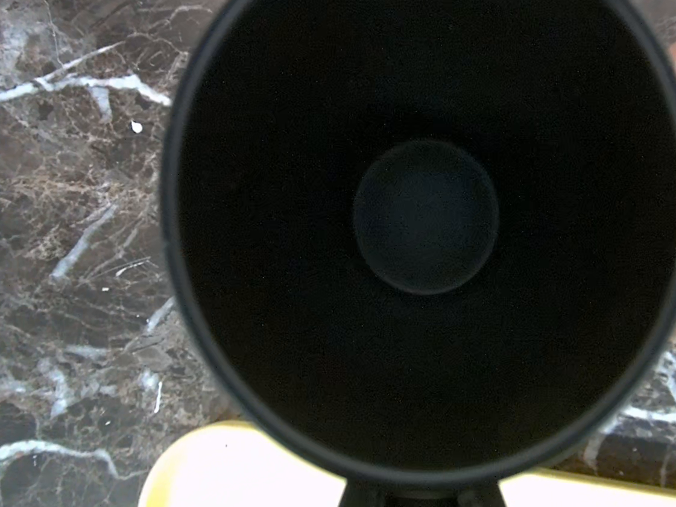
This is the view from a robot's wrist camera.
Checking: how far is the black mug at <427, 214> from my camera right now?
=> Depth: 150 millimeters.
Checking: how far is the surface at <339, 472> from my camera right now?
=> Depth: 66 millimeters.
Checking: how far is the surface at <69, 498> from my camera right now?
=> Depth: 215 millimeters.
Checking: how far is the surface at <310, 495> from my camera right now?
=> Depth: 181 millimeters.
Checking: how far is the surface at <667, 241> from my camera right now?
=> Depth: 57 millimeters.
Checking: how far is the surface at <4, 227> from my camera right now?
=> Depth: 233 millimeters.
